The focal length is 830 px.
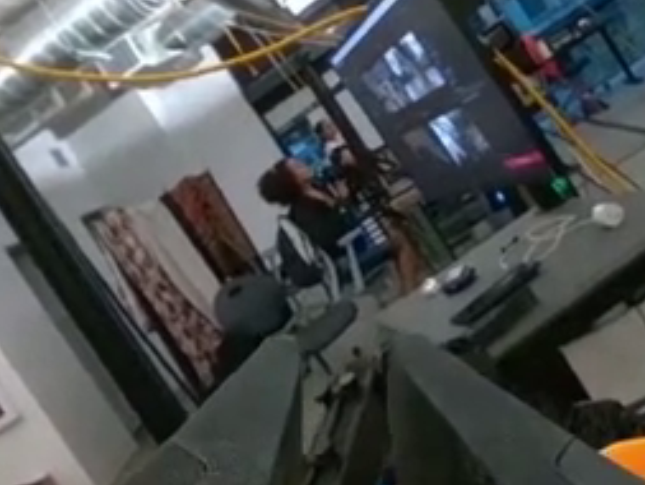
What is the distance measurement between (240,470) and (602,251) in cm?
125.2

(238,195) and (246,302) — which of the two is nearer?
(246,302)

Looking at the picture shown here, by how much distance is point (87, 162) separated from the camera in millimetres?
5508

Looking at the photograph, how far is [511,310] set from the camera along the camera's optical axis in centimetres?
124.2

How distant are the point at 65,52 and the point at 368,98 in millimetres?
3578

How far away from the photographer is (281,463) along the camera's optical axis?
0.256ft

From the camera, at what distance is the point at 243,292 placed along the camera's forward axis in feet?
12.279

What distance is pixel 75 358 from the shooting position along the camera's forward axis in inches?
216.05

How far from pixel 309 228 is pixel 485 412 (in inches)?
183.21

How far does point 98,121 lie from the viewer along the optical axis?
18.185ft

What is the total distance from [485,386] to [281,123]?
571.9cm

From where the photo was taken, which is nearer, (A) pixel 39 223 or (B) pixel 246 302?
(A) pixel 39 223

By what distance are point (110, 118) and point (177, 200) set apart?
719mm

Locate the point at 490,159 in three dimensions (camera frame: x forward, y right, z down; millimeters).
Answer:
(1290, 257, -128)

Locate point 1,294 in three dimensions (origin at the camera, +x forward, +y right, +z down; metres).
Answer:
(5.228, -2.090, 0.339)

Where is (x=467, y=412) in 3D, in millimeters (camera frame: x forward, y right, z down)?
(84, 14, 17)

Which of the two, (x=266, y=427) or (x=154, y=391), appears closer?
(x=266, y=427)

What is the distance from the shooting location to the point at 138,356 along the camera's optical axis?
0.815m

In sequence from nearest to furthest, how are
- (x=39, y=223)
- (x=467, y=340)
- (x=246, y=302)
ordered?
(x=39, y=223) → (x=467, y=340) → (x=246, y=302)

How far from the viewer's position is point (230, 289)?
3.751 meters

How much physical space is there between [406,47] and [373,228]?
3.413 meters

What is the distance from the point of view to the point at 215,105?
5748 mm

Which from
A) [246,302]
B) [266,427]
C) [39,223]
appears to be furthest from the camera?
[246,302]
